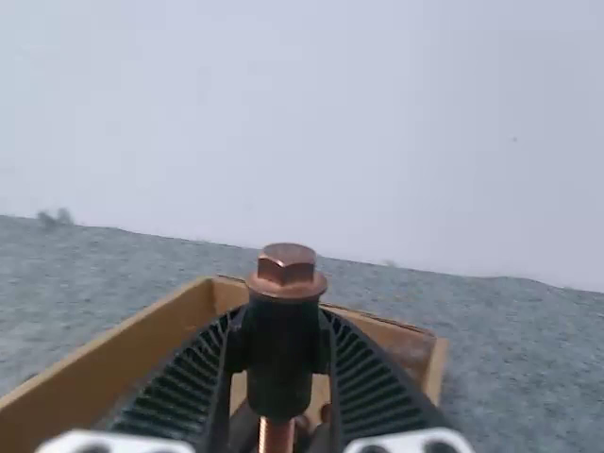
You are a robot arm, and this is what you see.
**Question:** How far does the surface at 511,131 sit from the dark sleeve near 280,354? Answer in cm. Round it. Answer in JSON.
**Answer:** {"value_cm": 33}

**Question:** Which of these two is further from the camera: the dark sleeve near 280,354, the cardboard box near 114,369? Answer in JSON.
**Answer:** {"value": "cardboard box"}

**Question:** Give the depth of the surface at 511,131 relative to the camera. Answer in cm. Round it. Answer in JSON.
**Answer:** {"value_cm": 37}

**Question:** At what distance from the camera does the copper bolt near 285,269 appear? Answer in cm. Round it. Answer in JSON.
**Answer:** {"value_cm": 10}

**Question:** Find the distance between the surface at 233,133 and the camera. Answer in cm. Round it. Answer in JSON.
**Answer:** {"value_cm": 41}

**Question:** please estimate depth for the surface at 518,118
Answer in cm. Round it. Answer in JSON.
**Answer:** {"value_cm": 36}

